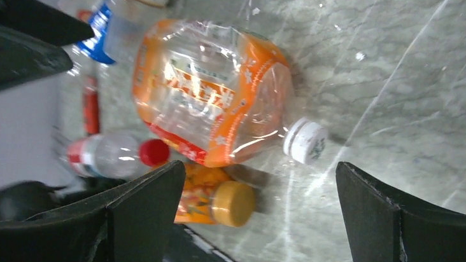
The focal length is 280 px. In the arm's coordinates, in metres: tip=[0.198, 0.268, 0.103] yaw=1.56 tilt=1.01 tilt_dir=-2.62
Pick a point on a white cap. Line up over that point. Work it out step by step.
White cap: at (304, 142)
Going straight down, the gripper lands at: (303, 157)
Offset right in the picture ≈ 0.002 m
Offset up in the picture ≈ 0.010 m
Picture right, in the arm's axes = (cos(yaw), sin(yaw)) = (cos(1.56), sin(1.56)) = (0.011, 1.000)
Picture up, in the arm's axes = (-sin(yaw), cos(yaw)) = (-1.000, 0.011)
Move = offset right × picture right + offset up × picture up = 0.002 × (0.011, 1.000) + 0.010 × (-1.000, 0.011) = (-0.010, 0.002) m
New position = tip + move = (0.198, 0.268) + (-0.010, 0.002) = (0.188, 0.270) m
Length of the move = √((-0.010)² + 0.002²) = 0.010 m
Lined up before moving (within 0.02 m)? 0.010 < 0.02, so yes
